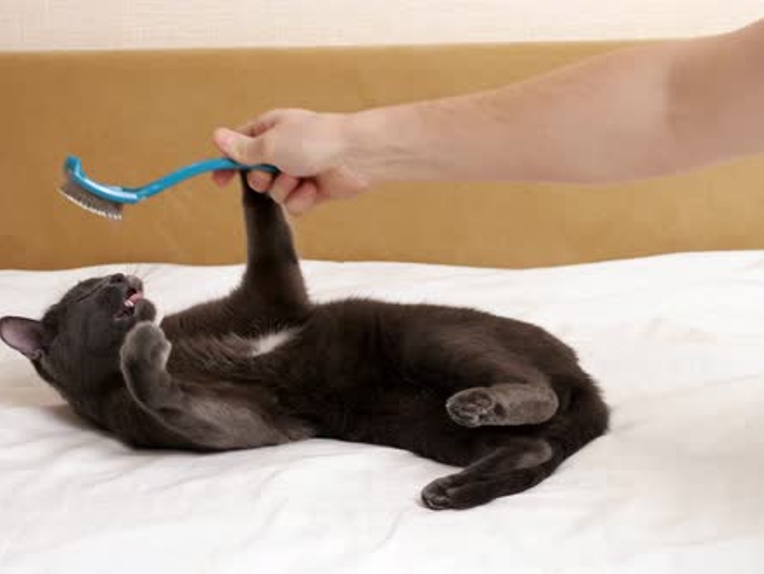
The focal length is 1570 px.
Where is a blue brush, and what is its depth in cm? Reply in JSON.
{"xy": [135, 194], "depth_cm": 112.8}
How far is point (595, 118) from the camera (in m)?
1.058
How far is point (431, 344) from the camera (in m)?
1.169
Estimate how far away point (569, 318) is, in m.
1.413
